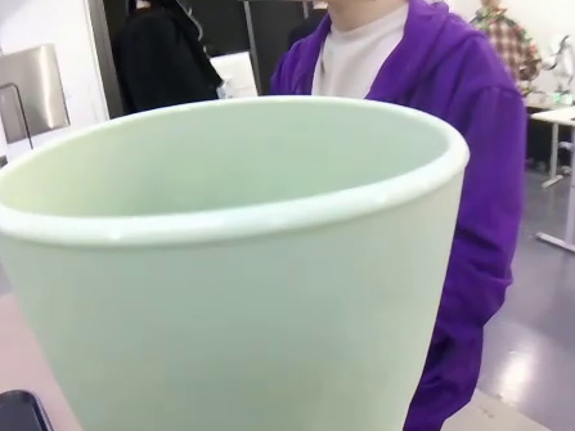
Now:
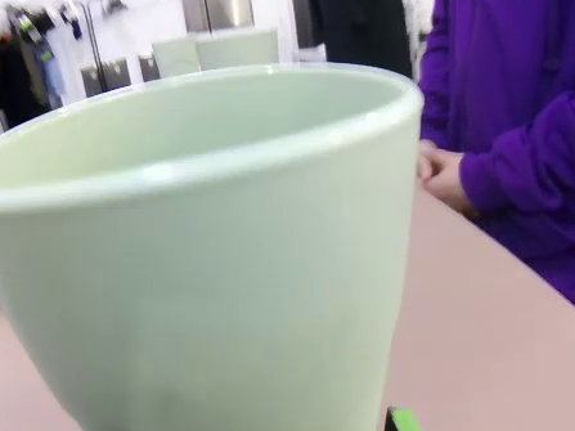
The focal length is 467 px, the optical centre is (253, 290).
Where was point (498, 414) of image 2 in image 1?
out of view
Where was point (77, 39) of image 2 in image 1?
out of view
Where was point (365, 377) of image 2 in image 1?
on the gripper
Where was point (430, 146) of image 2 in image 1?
hidden
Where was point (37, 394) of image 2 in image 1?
out of view
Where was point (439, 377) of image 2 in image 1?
out of view
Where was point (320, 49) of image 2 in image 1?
hidden
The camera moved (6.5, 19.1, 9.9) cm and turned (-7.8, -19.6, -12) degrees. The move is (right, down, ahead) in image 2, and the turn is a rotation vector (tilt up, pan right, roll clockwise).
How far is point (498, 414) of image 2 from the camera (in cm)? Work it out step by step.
In image 1: out of view, so can't triangulate
Depth ≈ 19.1 cm
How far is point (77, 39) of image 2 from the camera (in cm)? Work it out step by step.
In image 1: out of view, so can't triangulate
Depth ≈ 331.1 cm
